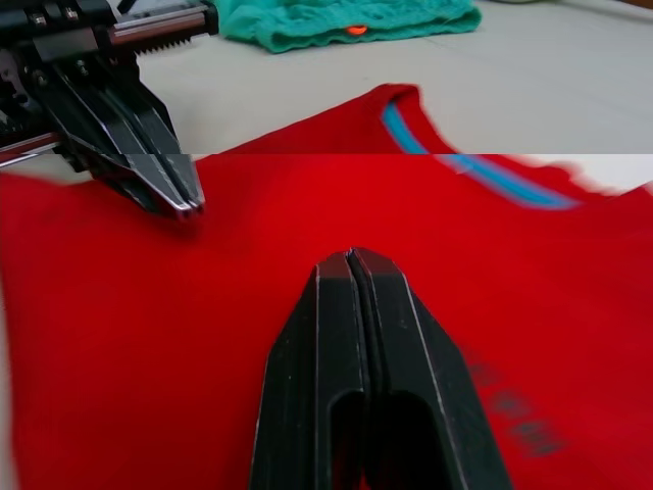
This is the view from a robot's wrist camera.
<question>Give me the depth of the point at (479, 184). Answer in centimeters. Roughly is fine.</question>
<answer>17</answer>
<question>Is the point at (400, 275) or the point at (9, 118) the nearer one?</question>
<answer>point at (400, 275)</answer>
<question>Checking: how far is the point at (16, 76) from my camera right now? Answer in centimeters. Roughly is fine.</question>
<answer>14</answer>
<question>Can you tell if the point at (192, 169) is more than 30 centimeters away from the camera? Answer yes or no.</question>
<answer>No</answer>
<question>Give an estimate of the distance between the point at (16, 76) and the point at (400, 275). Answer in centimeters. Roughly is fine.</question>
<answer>16</answer>
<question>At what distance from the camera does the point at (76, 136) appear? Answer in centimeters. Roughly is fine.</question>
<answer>14</answer>
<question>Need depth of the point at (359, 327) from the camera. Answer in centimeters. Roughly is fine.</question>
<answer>6</answer>
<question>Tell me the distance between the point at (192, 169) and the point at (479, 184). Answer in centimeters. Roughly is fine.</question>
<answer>12</answer>
